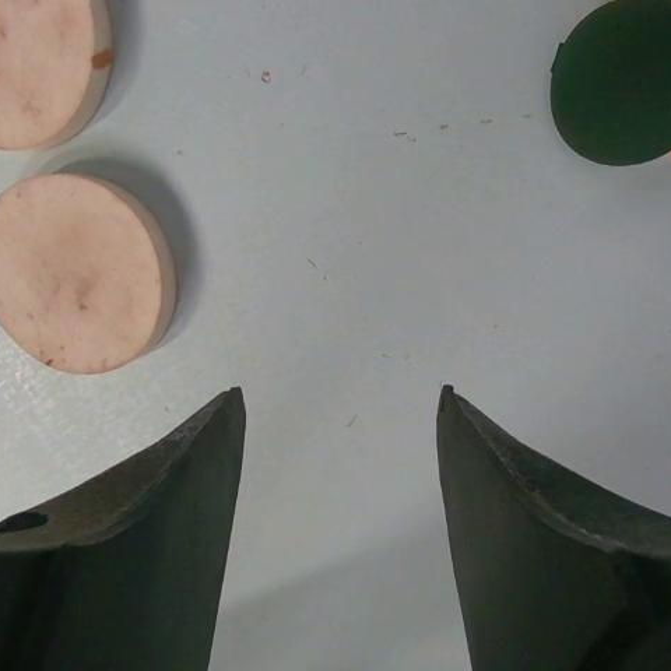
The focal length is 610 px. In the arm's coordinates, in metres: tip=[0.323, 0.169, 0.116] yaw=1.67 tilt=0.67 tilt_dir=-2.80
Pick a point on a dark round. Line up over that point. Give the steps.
Dark round: pixel (638, 63)
Spot straight below the gripper: (387, 316)
Error right in the image ≈ 0.081 m
Error up in the image ≈ 0.090 m
Image right, in the arm's axes = (cos(yaw), sin(yaw)) = (cos(1.67), sin(1.67)) = (-0.099, 0.995)
Image up, in the arm's axes = (-sin(yaw), cos(yaw)) = (-0.995, -0.099)
Move = error right * image right + error up * image up = 0.081 * (-0.099, 0.995) + 0.090 * (-0.995, -0.099) = (-0.098, 0.072) m
Target = tip + move = (0.323, 0.169) + (-0.098, 0.072) = (0.225, 0.241) m
Length of the move = sqrt((-0.098)^2 + 0.072^2) = 0.122 m
Lined up already (within 0.02 m)? 0.122 >= 0.02, so no
